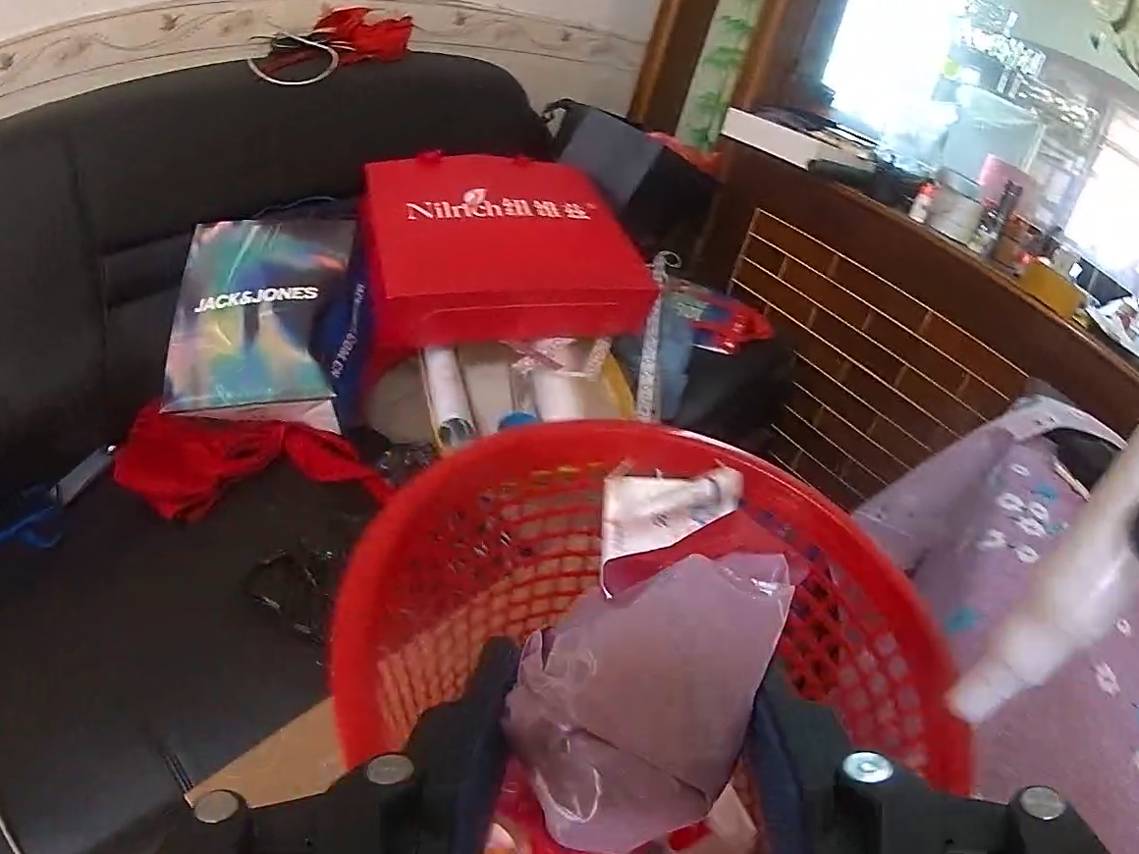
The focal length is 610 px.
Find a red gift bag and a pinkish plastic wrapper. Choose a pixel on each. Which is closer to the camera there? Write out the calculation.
Red gift bag: at (478, 248), depth ~ 66.4 cm
Pinkish plastic wrapper: at (631, 704), depth ~ 9.0 cm
Comparison: 9.0 < 66.4
Closer: pinkish plastic wrapper
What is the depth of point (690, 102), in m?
1.156
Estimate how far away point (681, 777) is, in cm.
8.7
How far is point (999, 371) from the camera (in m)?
0.802
